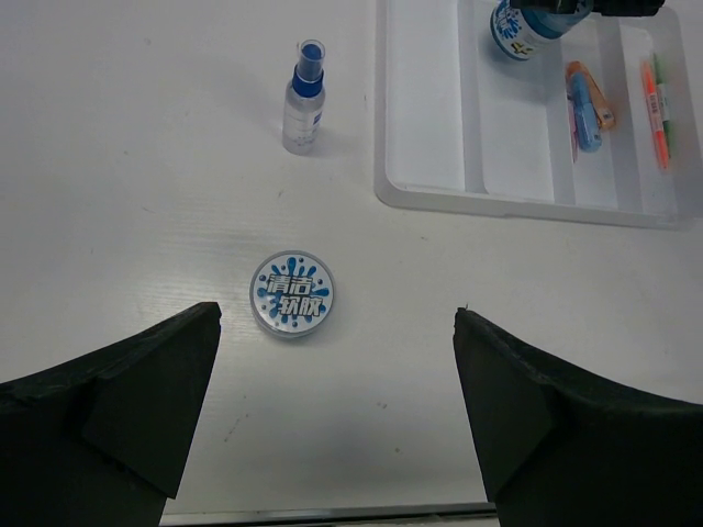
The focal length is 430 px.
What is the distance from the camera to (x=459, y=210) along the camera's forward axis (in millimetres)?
423

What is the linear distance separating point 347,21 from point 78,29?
0.258 metres

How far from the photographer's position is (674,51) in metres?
0.504

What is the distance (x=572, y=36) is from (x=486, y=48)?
4.75 inches

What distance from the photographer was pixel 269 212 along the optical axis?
0.395 metres

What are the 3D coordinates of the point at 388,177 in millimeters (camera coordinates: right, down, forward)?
(32, -79, 381)

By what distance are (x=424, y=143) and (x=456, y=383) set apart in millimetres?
238

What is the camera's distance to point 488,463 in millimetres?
110

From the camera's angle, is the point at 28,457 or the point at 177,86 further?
the point at 177,86

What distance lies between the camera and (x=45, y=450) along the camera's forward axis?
6.7cm

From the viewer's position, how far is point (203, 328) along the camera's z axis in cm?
13.5

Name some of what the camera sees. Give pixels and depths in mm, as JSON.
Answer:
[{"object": "table", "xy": [132, 220], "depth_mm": 370}]

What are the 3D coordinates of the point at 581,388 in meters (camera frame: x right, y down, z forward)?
(0.041, 0.022, 0.077)

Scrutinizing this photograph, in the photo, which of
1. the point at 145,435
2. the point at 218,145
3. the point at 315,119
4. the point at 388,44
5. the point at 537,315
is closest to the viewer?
the point at 145,435

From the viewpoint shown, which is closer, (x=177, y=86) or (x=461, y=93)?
(x=177, y=86)

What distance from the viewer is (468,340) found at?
0.128 metres

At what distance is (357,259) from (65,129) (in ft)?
0.925

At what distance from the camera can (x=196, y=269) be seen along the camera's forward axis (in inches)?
14.65
